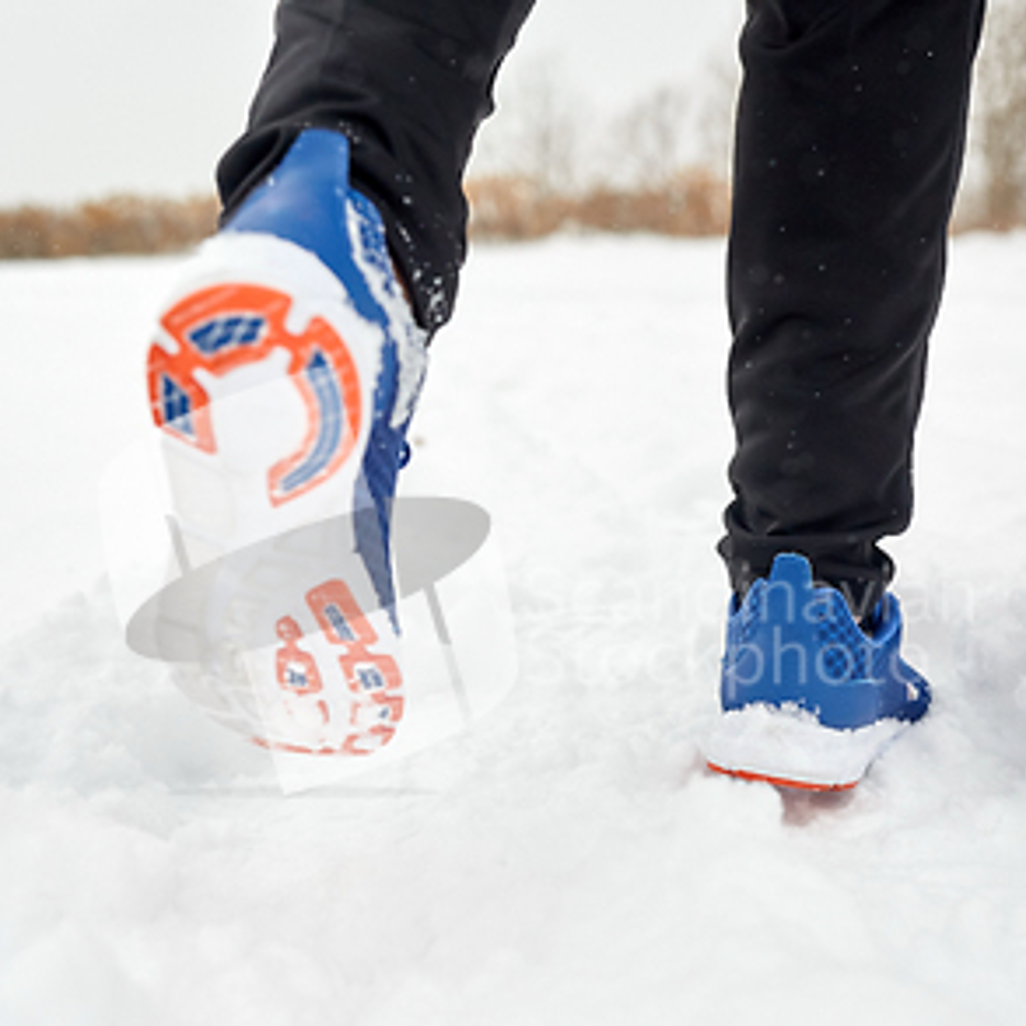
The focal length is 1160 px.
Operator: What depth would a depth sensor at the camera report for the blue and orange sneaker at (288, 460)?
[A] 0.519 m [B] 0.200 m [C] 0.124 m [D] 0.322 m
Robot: A
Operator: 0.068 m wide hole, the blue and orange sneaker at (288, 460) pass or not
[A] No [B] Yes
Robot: A
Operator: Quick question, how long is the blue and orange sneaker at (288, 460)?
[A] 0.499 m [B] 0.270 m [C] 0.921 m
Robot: B
